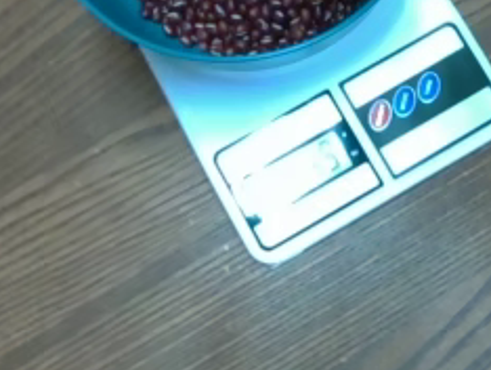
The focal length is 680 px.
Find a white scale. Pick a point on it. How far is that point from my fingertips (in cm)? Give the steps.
Where the fingertips would meet: pixel (309, 347), depth ≈ 9.5 cm
White scale: pixel (319, 133), depth ≈ 34.2 cm
Forward = object depth - fingertip depth = 34.2 - 9.5 = 24.7 cm
Right of the fingertips ≈ 0.3 cm
Down from the fingertips ≈ -2.0 cm
Total distance = sqrt(forward^2 + right^2 + down^2) = sqrt(24.7^2 + 0.3^2 + (-2.0)^2) = 24.8 cm
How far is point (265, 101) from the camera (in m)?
0.346
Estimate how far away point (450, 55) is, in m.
0.349
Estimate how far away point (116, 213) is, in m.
0.356
